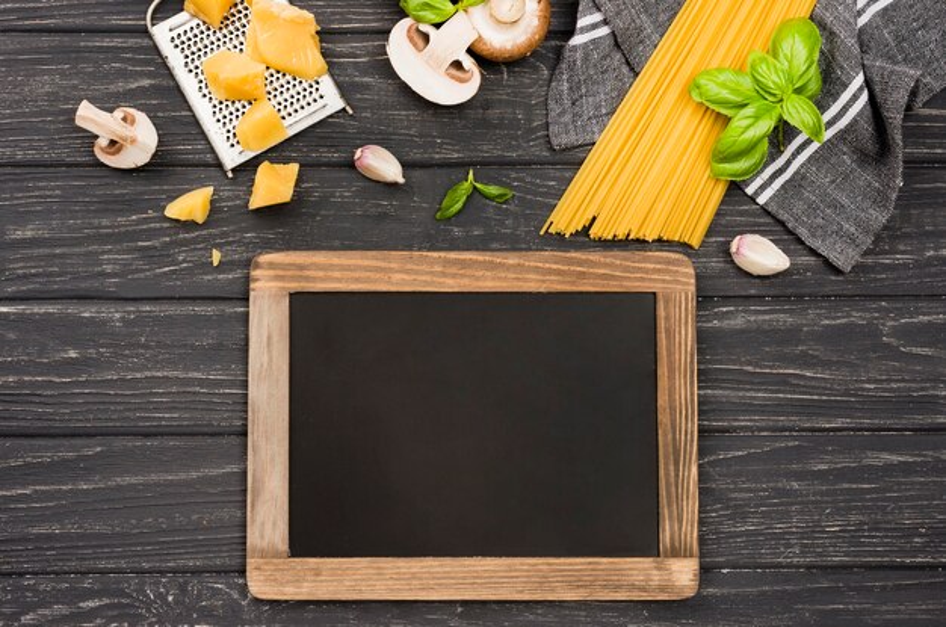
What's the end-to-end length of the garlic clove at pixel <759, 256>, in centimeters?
3.5

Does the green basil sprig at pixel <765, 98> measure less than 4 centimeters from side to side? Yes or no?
No

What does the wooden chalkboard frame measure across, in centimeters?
25.1

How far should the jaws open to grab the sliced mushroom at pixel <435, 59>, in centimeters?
5.9

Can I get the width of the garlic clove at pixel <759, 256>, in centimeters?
2.1

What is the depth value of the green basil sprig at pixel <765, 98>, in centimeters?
84.3

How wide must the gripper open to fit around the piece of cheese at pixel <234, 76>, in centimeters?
3.6

